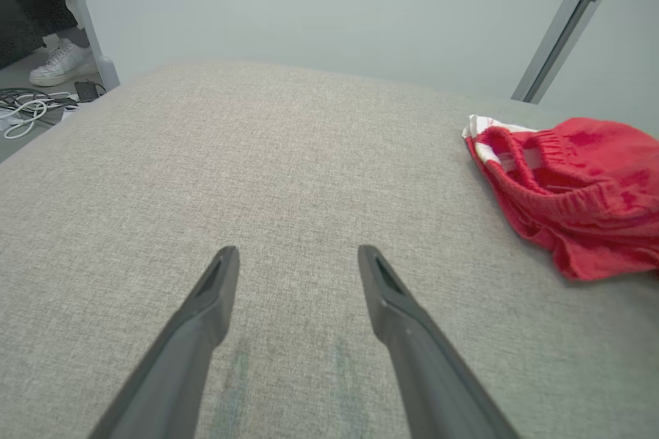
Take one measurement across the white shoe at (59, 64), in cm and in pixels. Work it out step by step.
Real size ~ 13.2 cm
Edge pixels: (55, 48), (65, 81)
Size in pixels = sqrt((65 - 55)**2 + (81 - 48)**2) = 34 px
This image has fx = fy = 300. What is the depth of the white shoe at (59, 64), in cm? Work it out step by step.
Depth = focal length * real size / size in pixels = 300 * 13.2 / 34 = 116.5 cm
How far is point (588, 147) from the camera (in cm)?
20.5
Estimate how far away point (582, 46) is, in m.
0.553
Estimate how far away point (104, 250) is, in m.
0.170
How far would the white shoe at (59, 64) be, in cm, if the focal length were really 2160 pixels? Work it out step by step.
Depth = focal length * real size / size in pixels = 2160 * 13.2 / 34 = 838.6 cm
